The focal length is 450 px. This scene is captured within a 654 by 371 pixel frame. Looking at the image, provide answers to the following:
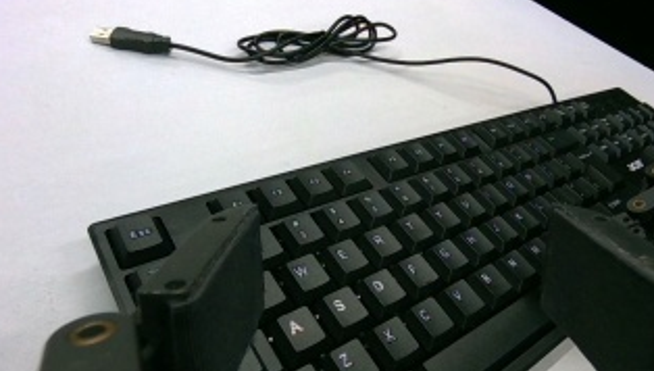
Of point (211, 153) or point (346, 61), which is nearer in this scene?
point (211, 153)

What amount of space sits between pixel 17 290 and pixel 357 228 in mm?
125

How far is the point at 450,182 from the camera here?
227 millimetres

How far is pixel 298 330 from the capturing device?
0.152 meters

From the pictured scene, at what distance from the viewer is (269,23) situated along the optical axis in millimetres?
367

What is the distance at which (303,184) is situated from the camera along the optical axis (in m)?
0.201

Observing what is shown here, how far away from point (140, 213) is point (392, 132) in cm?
16.5

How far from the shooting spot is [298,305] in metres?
0.163

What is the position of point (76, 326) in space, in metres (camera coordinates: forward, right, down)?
(0.066, -0.035, 0.020)

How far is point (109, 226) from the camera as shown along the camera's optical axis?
171mm

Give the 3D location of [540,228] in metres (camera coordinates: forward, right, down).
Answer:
(0.219, 0.108, 0.022)

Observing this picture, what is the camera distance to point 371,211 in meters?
0.198

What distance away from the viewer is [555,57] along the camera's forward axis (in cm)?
46.6

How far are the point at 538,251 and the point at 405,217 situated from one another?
0.219 ft

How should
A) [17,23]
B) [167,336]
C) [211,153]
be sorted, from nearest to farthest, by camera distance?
[167,336]
[211,153]
[17,23]

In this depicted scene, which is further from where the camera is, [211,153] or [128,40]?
[128,40]

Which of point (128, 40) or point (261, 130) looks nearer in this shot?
point (261, 130)

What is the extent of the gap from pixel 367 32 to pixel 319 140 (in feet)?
0.572

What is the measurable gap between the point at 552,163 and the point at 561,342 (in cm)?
11.3

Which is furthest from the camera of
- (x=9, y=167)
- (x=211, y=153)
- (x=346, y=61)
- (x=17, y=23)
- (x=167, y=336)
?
(x=346, y=61)

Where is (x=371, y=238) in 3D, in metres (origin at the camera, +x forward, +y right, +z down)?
(0.187, 0.019, 0.022)

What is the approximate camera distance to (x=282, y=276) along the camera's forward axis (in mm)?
170

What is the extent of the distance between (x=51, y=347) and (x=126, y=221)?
11.4 cm
